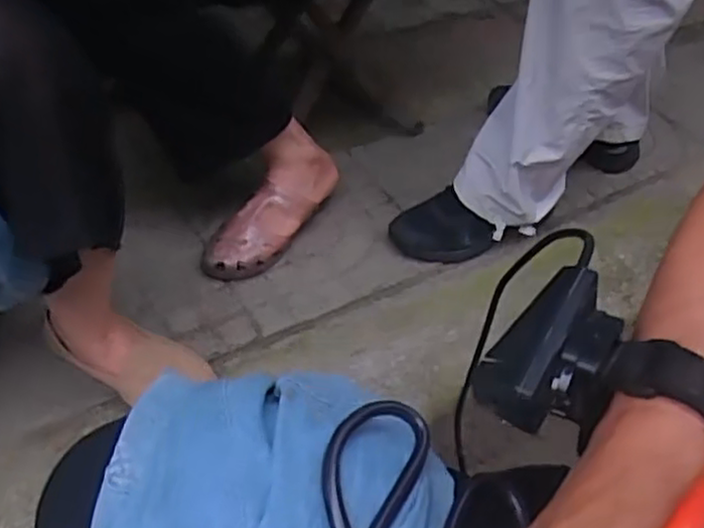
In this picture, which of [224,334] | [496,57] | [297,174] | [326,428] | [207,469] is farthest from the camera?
[496,57]

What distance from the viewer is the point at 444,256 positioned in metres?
1.016

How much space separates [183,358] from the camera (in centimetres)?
83.6

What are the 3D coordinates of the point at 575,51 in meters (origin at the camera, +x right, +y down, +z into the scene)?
(0.249, -0.236, 0.794)

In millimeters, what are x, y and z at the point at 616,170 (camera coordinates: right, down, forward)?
(443, -156, 1194)

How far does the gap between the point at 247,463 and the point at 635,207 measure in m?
0.972

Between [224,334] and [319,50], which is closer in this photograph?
[224,334]

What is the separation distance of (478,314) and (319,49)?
0.580 meters

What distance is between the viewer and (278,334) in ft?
2.991

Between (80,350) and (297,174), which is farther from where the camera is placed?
(297,174)

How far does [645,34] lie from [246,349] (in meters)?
0.580

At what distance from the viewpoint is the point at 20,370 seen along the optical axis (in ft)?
2.629

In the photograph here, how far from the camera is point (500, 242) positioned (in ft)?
3.367

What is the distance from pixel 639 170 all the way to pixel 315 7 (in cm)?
61.3

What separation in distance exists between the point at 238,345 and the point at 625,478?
0.690m

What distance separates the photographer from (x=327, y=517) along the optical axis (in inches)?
14.13

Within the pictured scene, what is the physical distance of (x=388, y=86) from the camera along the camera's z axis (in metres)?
1.309

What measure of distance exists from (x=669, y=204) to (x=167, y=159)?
0.808 m

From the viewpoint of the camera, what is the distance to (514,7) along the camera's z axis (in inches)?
61.92

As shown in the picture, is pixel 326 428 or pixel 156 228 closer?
pixel 326 428

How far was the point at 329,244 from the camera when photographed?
103.3cm

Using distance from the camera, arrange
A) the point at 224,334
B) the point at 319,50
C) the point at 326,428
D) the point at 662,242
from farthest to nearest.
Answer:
the point at 319,50 → the point at 662,242 → the point at 224,334 → the point at 326,428

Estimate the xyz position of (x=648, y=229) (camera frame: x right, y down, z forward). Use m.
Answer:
(0.467, -0.055, 1.127)
